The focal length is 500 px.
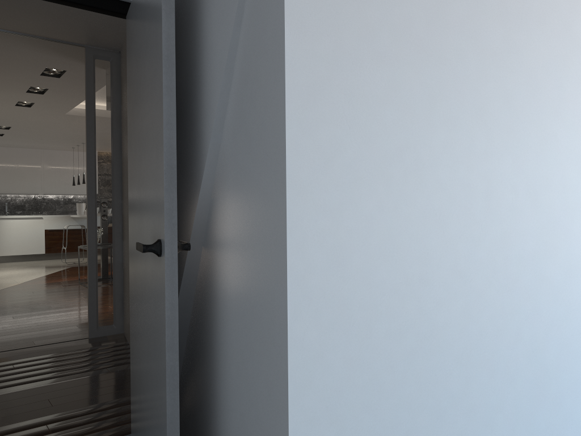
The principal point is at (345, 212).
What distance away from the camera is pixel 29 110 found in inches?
276

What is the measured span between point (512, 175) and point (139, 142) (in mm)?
1476

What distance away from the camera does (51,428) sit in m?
2.50

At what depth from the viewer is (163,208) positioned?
162 cm

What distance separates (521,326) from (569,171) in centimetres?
57

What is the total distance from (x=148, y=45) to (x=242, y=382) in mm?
1247

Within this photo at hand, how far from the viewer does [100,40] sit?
13.6ft

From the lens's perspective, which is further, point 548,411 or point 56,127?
point 56,127

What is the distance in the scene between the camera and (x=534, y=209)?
164 centimetres

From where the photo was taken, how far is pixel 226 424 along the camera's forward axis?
5.41 ft

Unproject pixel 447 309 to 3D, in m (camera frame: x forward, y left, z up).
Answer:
(1.45, -0.30, -0.28)

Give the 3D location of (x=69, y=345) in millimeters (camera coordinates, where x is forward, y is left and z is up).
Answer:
(4056, 2243, -1075)

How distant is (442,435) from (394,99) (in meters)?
0.96

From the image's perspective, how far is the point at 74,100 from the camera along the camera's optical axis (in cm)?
638

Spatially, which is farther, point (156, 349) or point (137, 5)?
point (137, 5)

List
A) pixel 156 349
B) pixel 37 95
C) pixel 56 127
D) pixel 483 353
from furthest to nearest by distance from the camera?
1. pixel 56 127
2. pixel 37 95
3. pixel 156 349
4. pixel 483 353

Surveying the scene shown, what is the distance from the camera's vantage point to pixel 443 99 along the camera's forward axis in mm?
1440

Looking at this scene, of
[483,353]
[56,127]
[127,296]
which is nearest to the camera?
[483,353]

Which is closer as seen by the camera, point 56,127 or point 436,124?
point 436,124

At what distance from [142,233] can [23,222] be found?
10730 millimetres

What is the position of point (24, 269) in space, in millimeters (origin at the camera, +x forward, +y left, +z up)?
(9410, 6059, -1062)

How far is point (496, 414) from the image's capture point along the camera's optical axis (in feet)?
5.10

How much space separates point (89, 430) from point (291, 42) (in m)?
2.27
